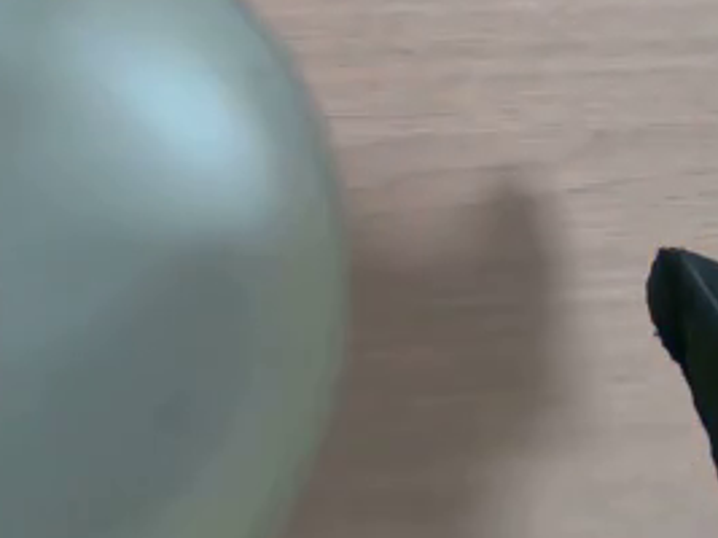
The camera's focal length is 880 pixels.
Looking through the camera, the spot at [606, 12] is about 199 mm away.
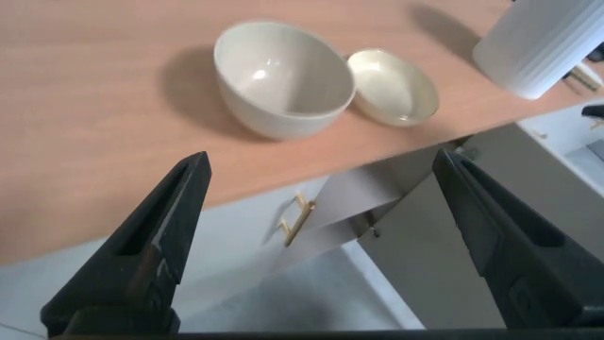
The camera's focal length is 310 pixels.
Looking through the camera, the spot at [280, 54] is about 351 mm away.
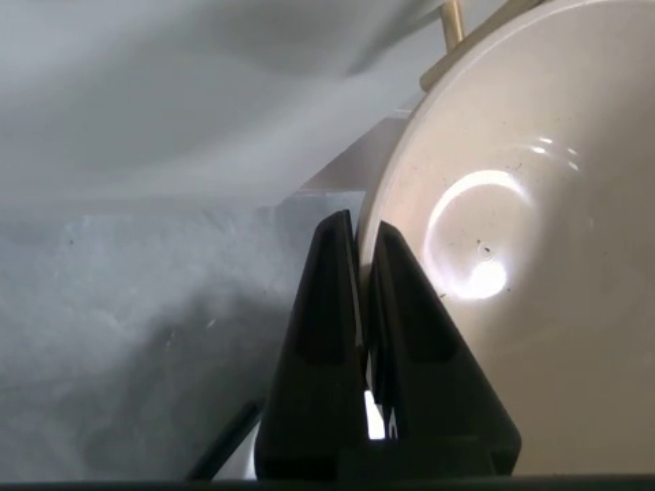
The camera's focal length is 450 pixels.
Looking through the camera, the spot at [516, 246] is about 167 mm away.
